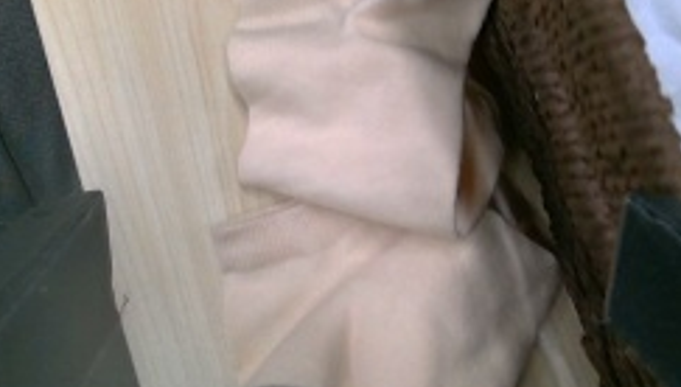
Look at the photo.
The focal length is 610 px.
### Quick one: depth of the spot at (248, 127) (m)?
Looks like 0.223 m.

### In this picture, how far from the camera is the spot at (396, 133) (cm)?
18.9 cm or so.

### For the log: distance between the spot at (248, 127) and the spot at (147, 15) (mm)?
Around 61 mm, point to point.

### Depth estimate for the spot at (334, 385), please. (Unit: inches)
Roughly 7.4 in.

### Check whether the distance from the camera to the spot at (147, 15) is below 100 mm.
no

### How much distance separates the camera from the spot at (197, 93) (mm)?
It's about 226 mm away.

